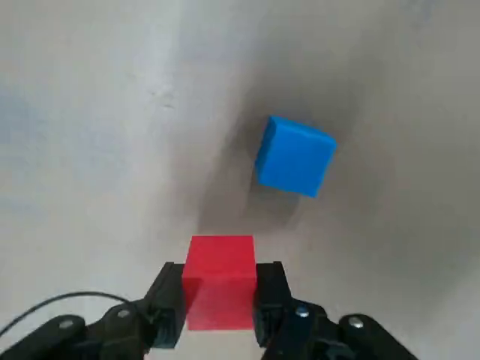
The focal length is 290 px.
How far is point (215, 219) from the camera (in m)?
0.212
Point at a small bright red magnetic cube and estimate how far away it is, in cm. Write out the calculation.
Location: (220, 280)
Endpoints: (219, 235), (219, 329)
Size in the image = 329 - 235 = 94 px
Physical size ≈ 4.4 cm
Distance = focal length × physical size / size in the image = 290 × 4.4 / 94 = 13.6 cm
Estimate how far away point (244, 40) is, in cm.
17.0
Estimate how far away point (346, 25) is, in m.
0.169
